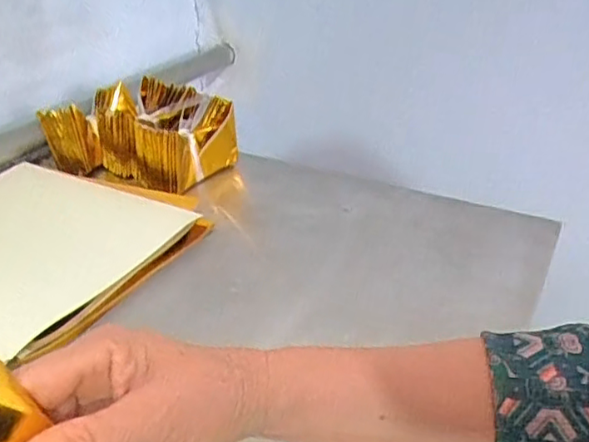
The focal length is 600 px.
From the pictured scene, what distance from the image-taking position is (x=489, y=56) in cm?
61.8

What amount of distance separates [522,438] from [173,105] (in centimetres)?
50.2

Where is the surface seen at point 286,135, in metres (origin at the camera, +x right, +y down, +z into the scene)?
(-0.014, -0.155, 1.081)

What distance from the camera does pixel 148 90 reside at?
0.685 m

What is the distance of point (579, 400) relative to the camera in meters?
0.305

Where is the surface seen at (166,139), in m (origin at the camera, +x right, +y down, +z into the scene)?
(-0.122, -0.078, 0.572)

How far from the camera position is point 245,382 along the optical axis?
0.942 feet

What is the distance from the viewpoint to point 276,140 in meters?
1.118

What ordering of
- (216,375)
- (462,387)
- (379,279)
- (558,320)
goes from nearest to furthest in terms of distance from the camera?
(216,375)
(462,387)
(379,279)
(558,320)

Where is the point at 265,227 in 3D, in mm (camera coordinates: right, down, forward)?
(-27, 6, 572)

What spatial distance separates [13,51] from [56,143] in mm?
124

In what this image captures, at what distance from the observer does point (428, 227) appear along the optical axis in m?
0.547

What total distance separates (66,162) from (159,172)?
13.3cm

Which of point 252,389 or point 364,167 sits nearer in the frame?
point 252,389

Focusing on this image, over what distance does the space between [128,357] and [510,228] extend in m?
0.385

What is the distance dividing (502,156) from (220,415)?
0.806 m

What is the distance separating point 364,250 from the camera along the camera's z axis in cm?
51.9

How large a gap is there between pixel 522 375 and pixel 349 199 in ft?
1.025

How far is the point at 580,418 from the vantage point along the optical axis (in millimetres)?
302

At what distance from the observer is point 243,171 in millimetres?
685

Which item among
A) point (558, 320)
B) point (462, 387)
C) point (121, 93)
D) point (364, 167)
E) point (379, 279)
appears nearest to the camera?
point (462, 387)

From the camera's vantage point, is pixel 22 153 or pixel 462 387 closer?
pixel 462 387

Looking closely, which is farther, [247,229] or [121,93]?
[121,93]
